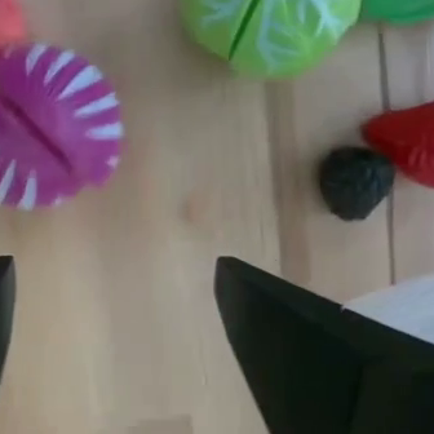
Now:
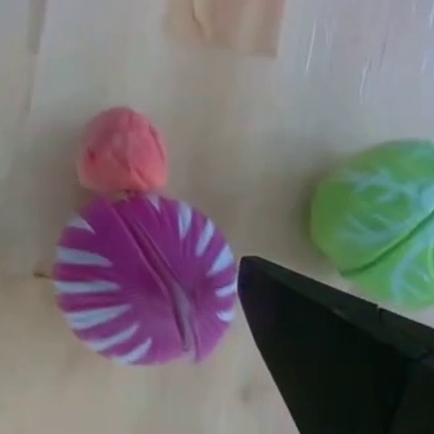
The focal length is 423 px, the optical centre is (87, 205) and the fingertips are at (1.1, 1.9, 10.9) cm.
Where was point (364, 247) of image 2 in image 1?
[226, 22]
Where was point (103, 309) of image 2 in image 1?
out of view
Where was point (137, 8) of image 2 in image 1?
out of view
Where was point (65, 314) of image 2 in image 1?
out of view
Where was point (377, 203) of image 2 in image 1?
out of view
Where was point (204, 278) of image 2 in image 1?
[57, 102]
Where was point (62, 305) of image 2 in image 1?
out of view
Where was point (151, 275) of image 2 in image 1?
[1, 114]
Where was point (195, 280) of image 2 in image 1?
[48, 107]
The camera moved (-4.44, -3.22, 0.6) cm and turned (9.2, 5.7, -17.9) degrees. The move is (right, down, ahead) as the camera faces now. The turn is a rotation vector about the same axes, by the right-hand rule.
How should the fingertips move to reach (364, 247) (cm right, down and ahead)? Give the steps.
Match in image 1: (226, 22)
Lens distortion: small
Without the rotation = (226, 22) rotated by (-9.2, -5.7, 17.9) degrees = (211, 142)
Shift in x = 211 - 364 = -153 px
Pixels from centre = 211 - 87 = 124 px
Depth = (focal length × move right - pixels from centre × move ahead) / shift = (423 × (-4.44) - 124 × 0.6) / (-153) = (-1878.12 - 74.4) / (-153) = -1952.52 / (-153) = 12.8 cm
Right of the camera = (x - centre x) × depth / focal length = (364 - 87) × 12.8 / 423 = 8.4 cm
Down from the camera = (y - centre y) × depth / focal length = (247 - 205) × 12.8 / 423 = 1.3 cm
Offset = (right, down, depth) - fingertips = (8.4, 1.3, 12.8) - (1.1, 1.9, 10.9) = (7.3, -0.6, 1.9) cm
If I closed now, would that point be between the fingertips? no
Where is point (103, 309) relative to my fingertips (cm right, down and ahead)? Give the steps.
Match in image 1: out of view, so can't triangulate
Estimated depth ≈ 11.5 cm
Right of the camera = (x - centre x) × depth / focal length = (103 - 87) × 11.5 / 423 = 0.4 cm
Down from the camera = (y - centre y) × depth / focal length = (309 - 205) × 11.5 / 423 = 2.8 cm
Offset = (right, down, depth) - fingertips = (0.4, 2.8, 11.5) - (1.1, 1.9, 10.9) = (-0.7, 0.9, 0.6) cm
If I closed now, would that point be between the fingertips? maybe
